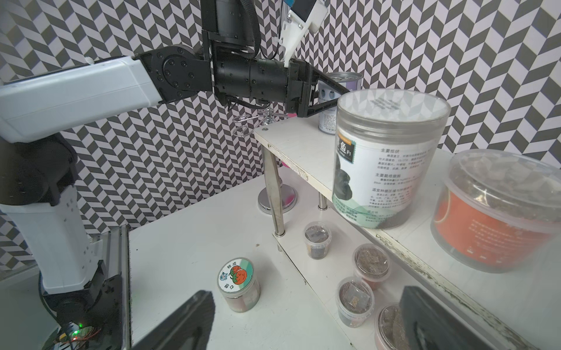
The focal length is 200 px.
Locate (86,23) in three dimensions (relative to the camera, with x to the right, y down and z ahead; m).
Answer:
(-0.475, -0.339, 0.447)

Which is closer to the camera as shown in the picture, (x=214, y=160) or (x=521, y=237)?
(x=521, y=237)

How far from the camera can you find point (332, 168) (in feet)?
0.895

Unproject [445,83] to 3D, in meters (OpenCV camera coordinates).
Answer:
(0.318, -0.196, 0.412)

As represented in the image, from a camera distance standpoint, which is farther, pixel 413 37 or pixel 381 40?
pixel 381 40

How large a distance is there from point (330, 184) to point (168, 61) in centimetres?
26.1

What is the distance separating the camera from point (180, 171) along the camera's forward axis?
72.1cm

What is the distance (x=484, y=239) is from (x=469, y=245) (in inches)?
0.48

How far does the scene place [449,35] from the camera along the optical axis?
1.248 feet

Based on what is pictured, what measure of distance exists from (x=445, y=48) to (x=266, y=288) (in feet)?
2.074

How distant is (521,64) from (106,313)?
3.097 feet

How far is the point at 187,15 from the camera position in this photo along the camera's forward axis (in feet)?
1.784

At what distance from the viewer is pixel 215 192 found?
0.844 meters

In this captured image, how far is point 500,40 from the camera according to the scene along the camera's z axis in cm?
33.1

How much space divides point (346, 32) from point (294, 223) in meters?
0.524

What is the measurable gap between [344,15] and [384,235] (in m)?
0.584

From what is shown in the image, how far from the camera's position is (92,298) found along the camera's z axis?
0.390 meters

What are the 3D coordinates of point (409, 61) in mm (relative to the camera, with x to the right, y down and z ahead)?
(263, -262, 451)

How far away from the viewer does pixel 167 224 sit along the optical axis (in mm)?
676

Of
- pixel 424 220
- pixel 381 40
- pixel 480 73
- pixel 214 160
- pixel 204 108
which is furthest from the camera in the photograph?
pixel 214 160

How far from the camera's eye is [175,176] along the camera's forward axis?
71.9 centimetres

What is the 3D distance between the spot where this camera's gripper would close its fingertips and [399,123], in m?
0.115

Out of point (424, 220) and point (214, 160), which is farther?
point (214, 160)

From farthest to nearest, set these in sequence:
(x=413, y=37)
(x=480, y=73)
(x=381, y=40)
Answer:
(x=381, y=40) > (x=413, y=37) > (x=480, y=73)

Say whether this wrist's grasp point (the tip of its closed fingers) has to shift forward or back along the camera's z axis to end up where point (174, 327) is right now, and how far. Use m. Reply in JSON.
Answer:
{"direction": "back", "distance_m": 0.027}

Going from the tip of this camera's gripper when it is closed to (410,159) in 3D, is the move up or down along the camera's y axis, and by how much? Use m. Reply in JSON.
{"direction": "up", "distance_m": 0.067}

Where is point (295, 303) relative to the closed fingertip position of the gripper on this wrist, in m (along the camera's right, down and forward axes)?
(-0.003, 0.215, 0.369)
